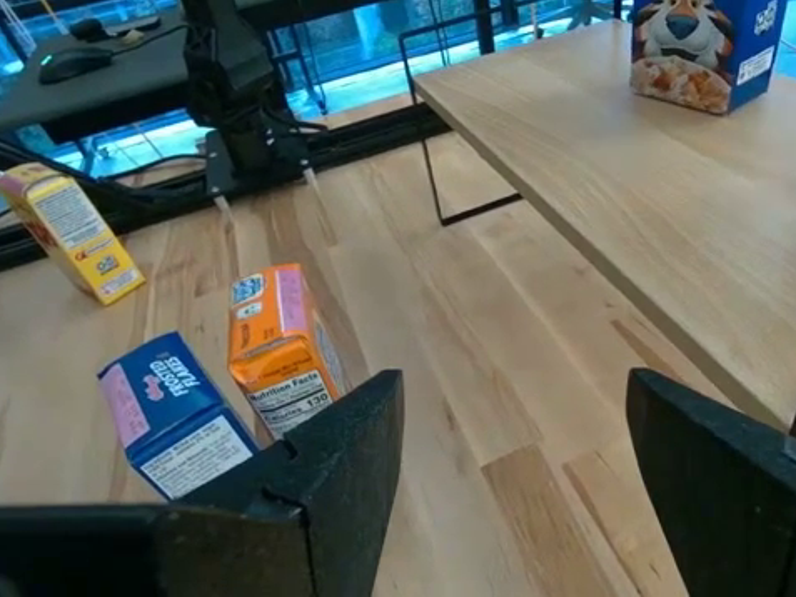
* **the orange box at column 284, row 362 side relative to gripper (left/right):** left
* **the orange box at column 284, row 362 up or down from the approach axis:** down
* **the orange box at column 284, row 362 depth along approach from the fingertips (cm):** 13.7
